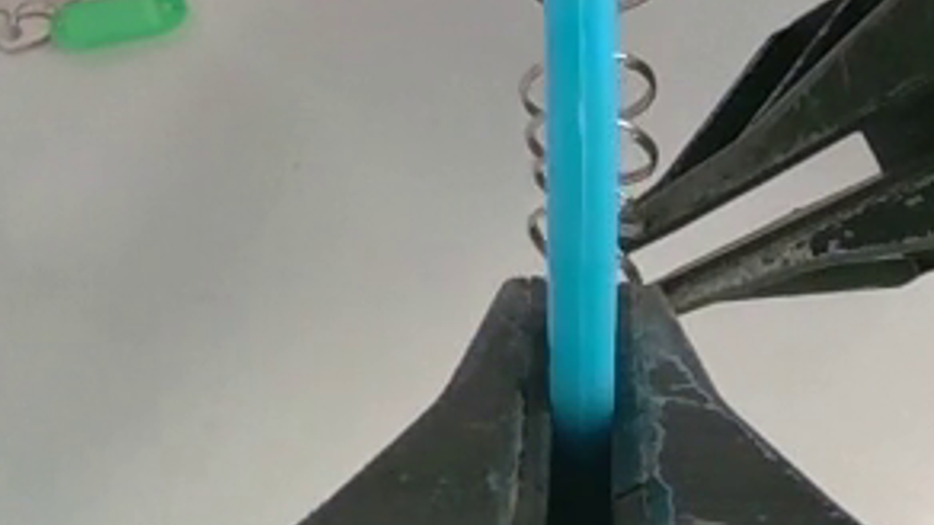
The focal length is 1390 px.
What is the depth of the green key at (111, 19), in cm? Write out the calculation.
Physical size ≈ 4.7 cm
Edge pixels: (51, 30), (187, 7)
Size in the image = √((187 - 51)² + (30 - 7)²) = 138 px
Distance from the camera = focal length · physical size / size in the image = 1390 · 4.7 / 138 = 47.3 cm
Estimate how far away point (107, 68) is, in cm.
49.2
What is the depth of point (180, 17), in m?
0.503
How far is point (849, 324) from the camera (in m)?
0.502
